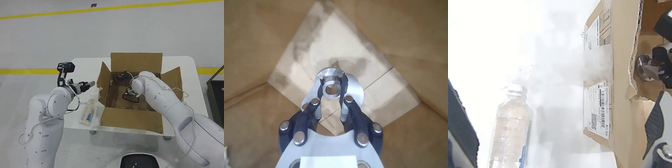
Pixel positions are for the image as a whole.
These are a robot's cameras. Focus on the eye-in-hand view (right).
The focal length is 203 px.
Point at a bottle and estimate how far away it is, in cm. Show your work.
Pixel: (508, 139)
Edge pixels: (492, 134), (529, 140)
Span in the image = sqrt((529 - 492)^2 + (140 - 134)^2) = 37 px
Actual span: about 6.6 cm
Distance = focal length * actual span / span in the image = 203 * 6.6 / 37 = 36.2 cm
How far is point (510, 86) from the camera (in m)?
0.398
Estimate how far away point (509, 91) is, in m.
0.391
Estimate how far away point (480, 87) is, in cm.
40.2
